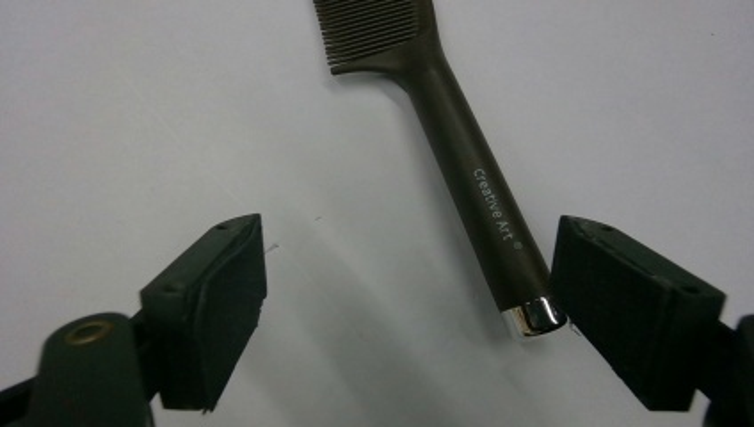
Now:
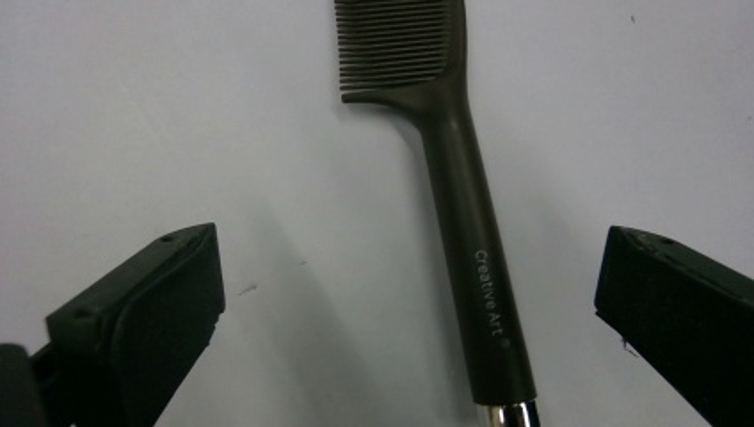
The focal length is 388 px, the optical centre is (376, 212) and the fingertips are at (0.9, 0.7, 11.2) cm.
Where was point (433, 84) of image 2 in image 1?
[408, 44]
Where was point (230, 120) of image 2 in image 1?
[235, 107]
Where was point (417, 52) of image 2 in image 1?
[390, 23]
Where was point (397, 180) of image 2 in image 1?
[392, 135]
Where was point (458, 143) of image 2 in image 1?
[439, 85]
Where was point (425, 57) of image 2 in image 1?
[398, 26]
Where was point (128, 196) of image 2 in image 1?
[154, 184]
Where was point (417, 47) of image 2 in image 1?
[390, 19]
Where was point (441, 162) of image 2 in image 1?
[428, 105]
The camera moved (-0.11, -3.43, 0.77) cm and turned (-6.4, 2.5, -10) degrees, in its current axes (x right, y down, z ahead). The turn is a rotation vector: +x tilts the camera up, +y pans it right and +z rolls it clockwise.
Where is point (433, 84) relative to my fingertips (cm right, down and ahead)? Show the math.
Same point in image 1: (408, 44)
Lens distortion: small
With the camera's turn undone = (408, 44) rotated by (6.4, -2.5, 10) degrees = (426, -2)
Disparity in y = -2 − 84 = -86 px
Pixels from centre = -2 − 212 = -214 px
Depth = (focal length × move down − pixels from centre × move ahead) / disparity = (388 × (-3.43) − (-214) × 0.77) / (-86) = (-1330.84 − (-164.78)) / (-86) = -1166.06 / (-86) = 13.6 cm
Right of the camera = (x − centre x) × depth / focal length = (433 − 376) × 13.6 / 388 = 2.0 cm
Down from the camera = (y − centre y) × depth / focal length = (84 − 212) × 13.6 / 388 = -4.5 cm
From the fingertips = (right, down, depth) − fingertips = (2.0, -4.5, 13.6) − (0.9, 0.7, 11.2) = (1.1, -5.2, 2.4) cm
Between the fingers? no
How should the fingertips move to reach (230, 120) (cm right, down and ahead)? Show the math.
Same point in image 1: (235, 107)
Lens distortion: small
With the camera's turn undone = (235, 107) rotated by (6.4, -2.5, 10) degrees = (235, 31)
Disparity in y = 31 − 120 = -89 px
Pixels from centre = 31 − 212 = -181 px
Depth = (focal length × move down − pixels from centre × move ahead) / disparity = (388 × (-3.43) − (-181) × 0.77) / (-89) = (-1330.84 − (-139.37)) / (-89) = -1191.47 / (-89) = 13.4 cm
Right of the camera = (x − centre x) × depth / focal length = (230 − 376) × 13.4 / 388 = -5.0 cm
Down from the camera = (y − centre y) × depth / focal length = (120 − 212) × 13.4 / 388 = -3.2 cm
From the fingertips = (right, down, depth) − fingertips = (-5.0, -3.2, 13.4) − (0.9, 0.7, 11.2) = (-5.9, -3.9, 2.2) cm
Between the fingers? no
